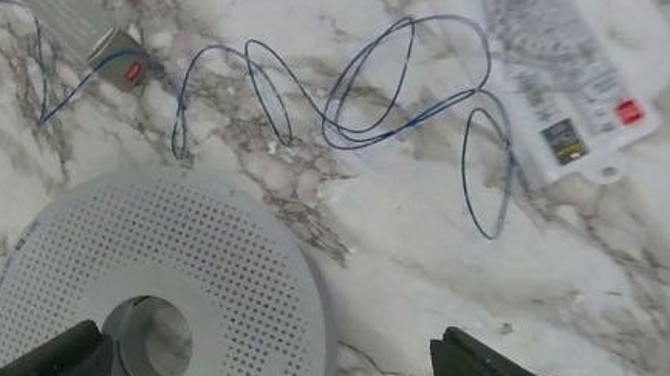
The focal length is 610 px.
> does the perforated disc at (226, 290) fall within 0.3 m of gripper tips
yes
